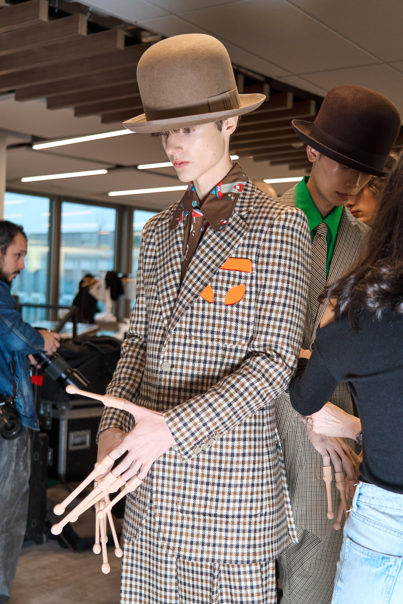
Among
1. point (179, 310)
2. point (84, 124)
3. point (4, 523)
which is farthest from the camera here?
point (84, 124)

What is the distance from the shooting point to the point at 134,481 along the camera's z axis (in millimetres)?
1066

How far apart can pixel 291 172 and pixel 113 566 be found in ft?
19.6

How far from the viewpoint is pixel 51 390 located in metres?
4.25

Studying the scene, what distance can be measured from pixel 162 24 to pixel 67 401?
2552 mm

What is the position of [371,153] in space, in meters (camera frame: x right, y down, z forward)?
(0.47, -0.41, 1.61)

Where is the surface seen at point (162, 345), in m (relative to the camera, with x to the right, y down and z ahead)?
(-0.09, 0.10, 1.32)

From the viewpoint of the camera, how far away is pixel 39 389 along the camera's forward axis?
3.73m

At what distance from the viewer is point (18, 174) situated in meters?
9.38

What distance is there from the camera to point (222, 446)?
125 cm

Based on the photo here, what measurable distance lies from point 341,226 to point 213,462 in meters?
0.82

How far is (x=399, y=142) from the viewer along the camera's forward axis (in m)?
5.75

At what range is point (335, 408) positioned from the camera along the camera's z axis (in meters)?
1.31

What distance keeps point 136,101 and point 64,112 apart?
110cm

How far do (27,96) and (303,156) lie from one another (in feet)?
10.8

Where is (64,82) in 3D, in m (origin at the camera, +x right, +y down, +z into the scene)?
(-1.07, -1.72, 4.59)

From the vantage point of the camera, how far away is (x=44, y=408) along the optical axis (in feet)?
14.1

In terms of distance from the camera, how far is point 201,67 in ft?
4.01

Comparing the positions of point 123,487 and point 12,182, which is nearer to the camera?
point 123,487

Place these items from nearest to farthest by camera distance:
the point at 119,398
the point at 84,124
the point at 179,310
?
the point at 119,398 < the point at 179,310 < the point at 84,124

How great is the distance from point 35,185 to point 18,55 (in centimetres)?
659

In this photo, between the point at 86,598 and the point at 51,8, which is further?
the point at 51,8

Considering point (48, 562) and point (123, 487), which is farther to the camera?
point (48, 562)
